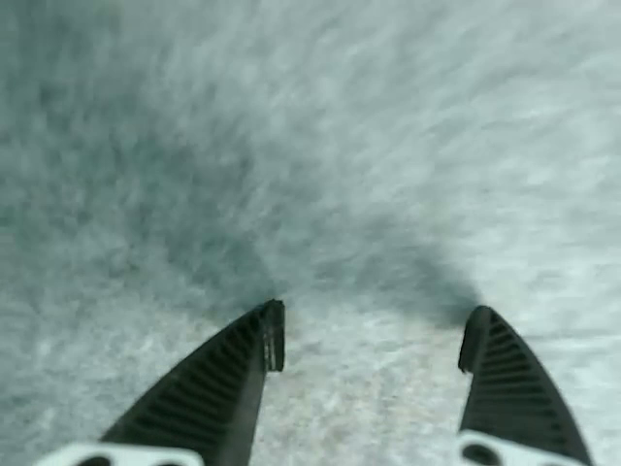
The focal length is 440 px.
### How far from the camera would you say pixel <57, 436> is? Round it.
0.14 m, roughly.

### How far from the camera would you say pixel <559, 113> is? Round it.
0.11 m, roughly.

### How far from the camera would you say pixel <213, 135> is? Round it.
0.11 m, roughly.

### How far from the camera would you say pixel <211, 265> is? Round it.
0.12 m, roughly.

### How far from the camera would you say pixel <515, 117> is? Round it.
0.11 m, roughly.

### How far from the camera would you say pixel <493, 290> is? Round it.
0.13 m, roughly.

